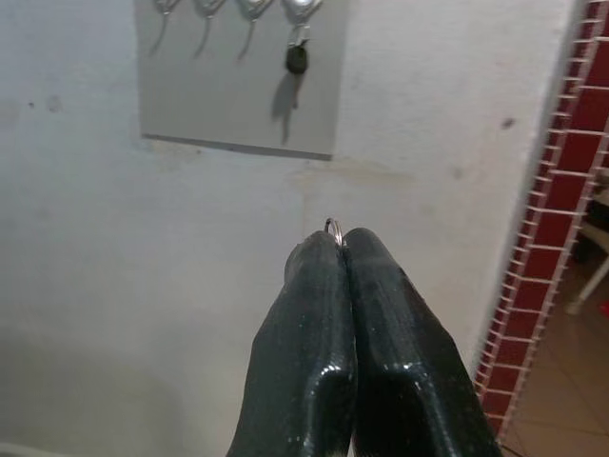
viewer distance to the board at (238, 86) (mm): 523
range to pixel (330, 124) (mm): 530
greater camera distance (pixel (356, 427), pixel (488, 145)): pixel (488, 145)
